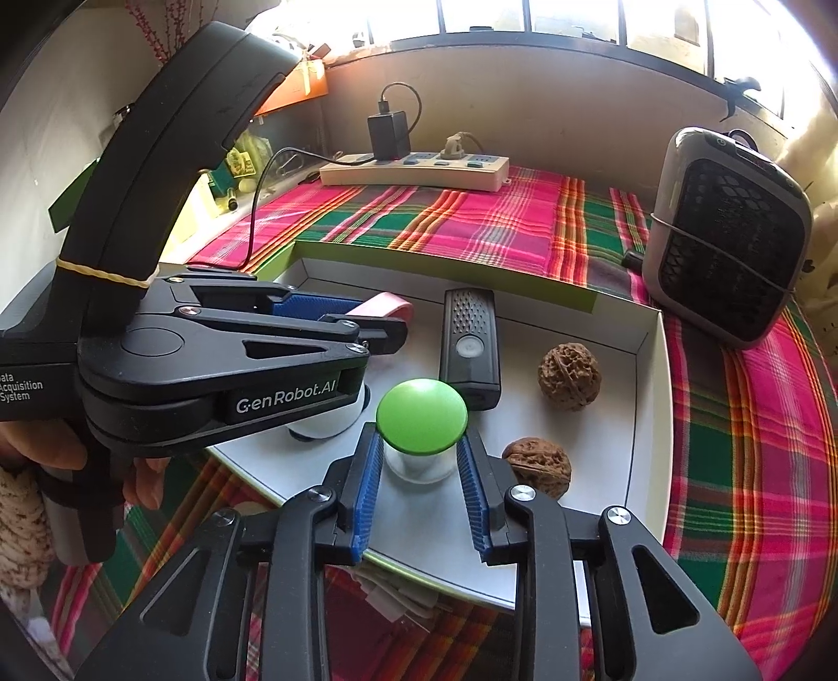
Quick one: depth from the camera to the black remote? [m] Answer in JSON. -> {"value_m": 0.139}
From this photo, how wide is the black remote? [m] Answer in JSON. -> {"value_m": 0.026}
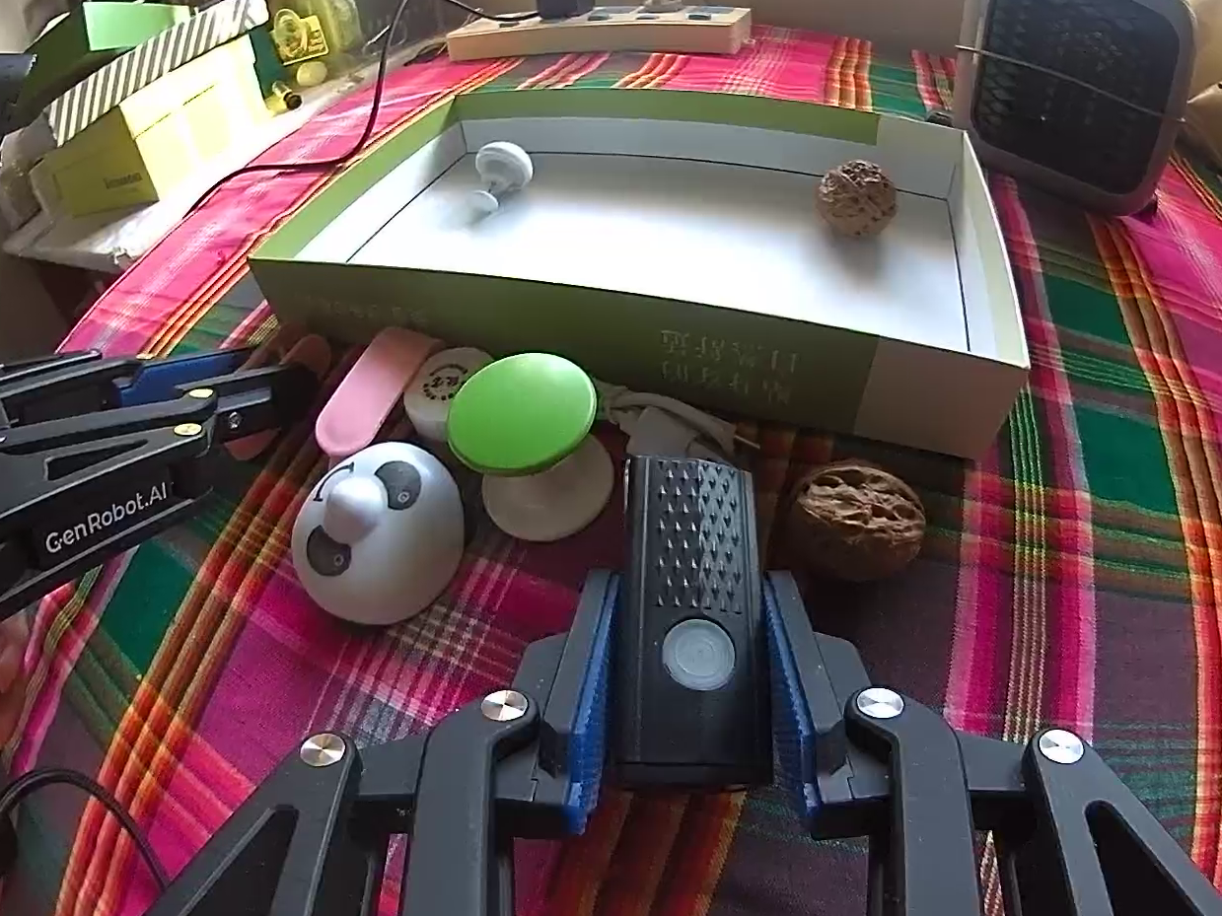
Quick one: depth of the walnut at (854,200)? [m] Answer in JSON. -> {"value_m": 0.193}
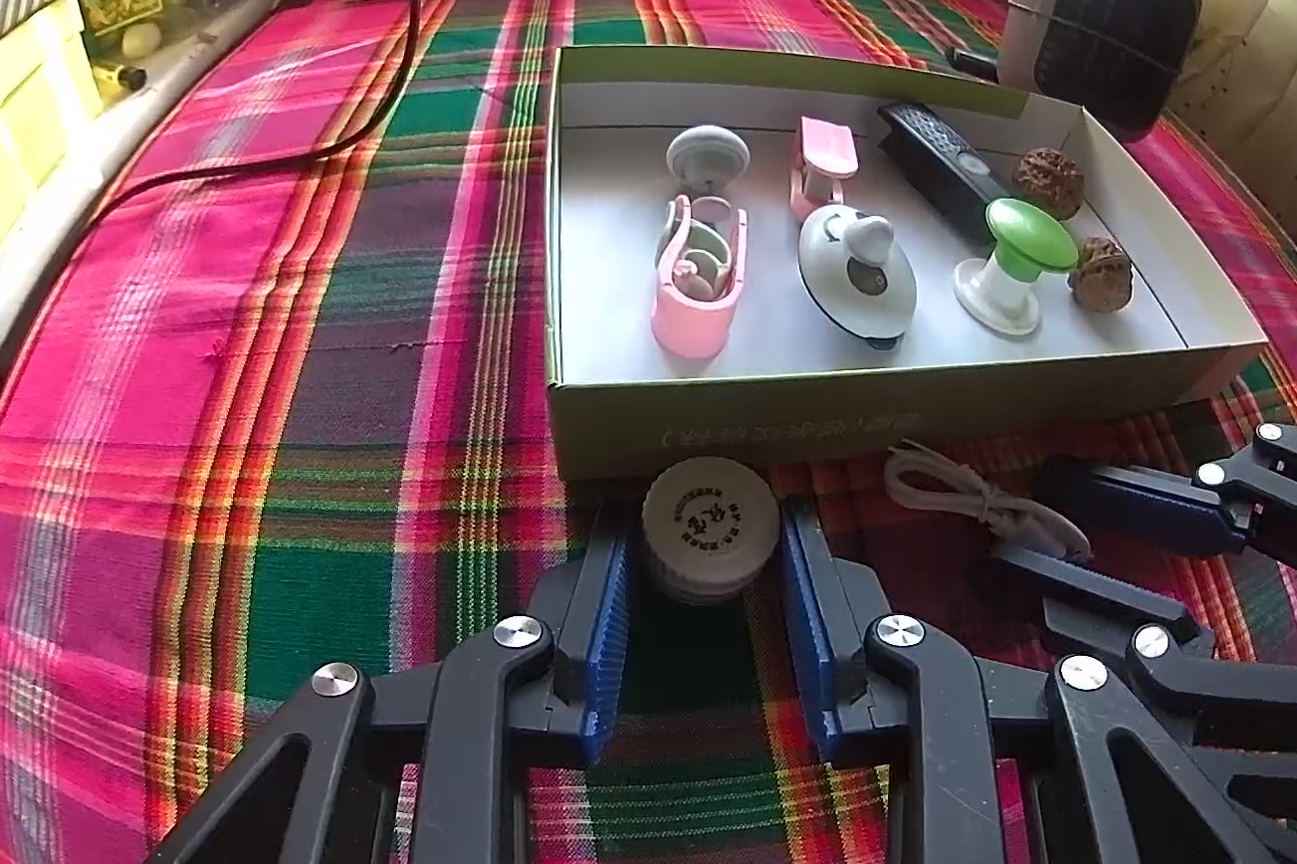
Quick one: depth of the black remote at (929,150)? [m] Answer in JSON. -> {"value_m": 0.201}
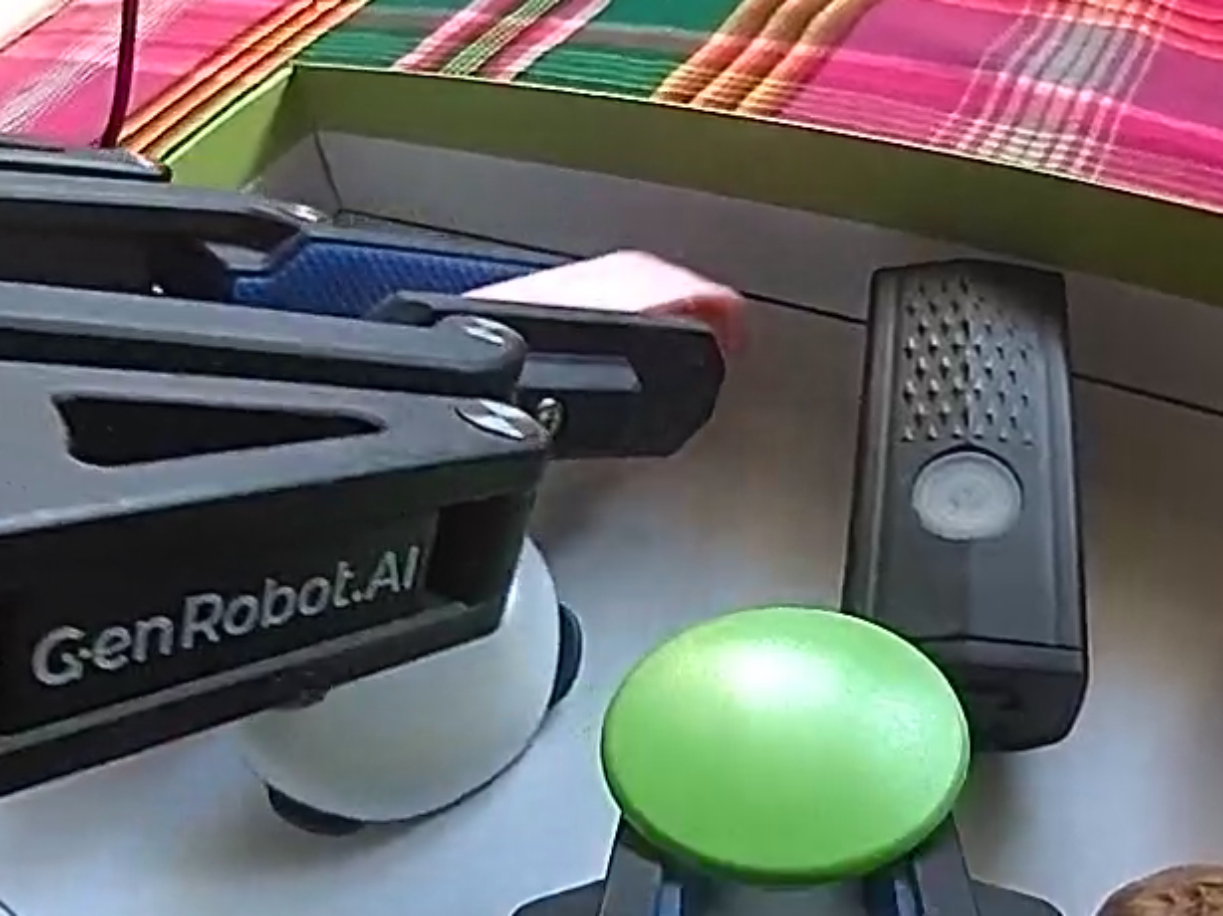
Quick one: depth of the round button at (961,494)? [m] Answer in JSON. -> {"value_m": 0.138}
